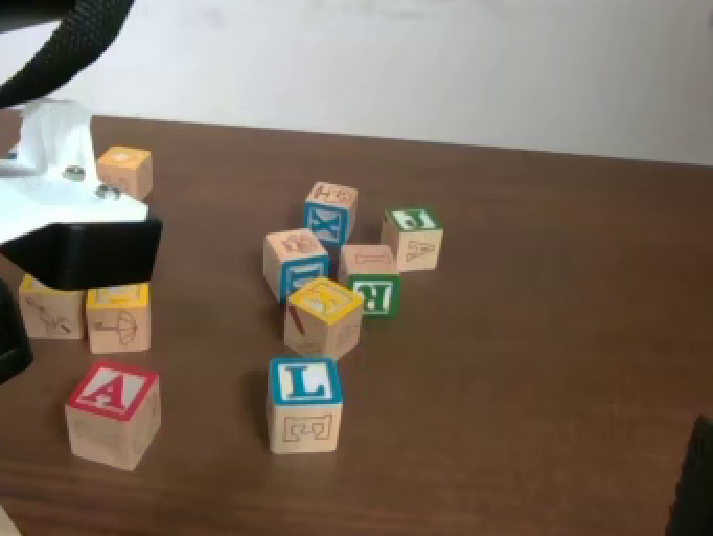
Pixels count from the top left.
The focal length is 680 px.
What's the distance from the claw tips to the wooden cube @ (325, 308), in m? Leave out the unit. 0.256
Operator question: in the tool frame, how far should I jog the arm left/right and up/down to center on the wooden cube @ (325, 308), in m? 0.013 right; 0.121 down
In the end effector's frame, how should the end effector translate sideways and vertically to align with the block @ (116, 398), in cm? 7.7 left; 12.0 down
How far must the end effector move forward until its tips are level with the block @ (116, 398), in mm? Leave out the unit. 154
